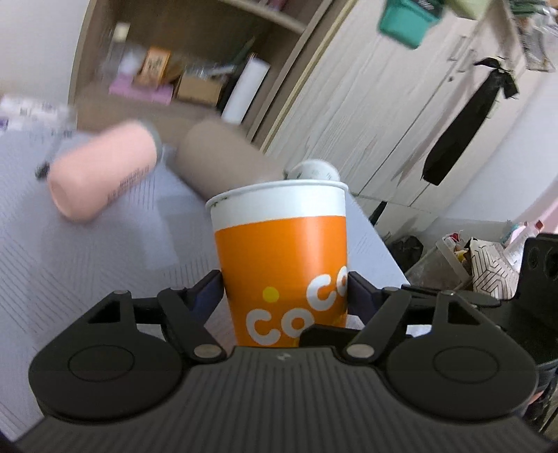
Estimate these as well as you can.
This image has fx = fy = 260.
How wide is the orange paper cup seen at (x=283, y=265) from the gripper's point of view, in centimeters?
Something like 7 centimeters.
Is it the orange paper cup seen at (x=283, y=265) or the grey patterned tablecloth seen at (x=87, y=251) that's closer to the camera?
Should be the orange paper cup.
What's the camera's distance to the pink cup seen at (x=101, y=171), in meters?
Roughly 0.17 meters from the viewpoint.
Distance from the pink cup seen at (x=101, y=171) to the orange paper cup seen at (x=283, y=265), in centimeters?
approx 16 centimeters
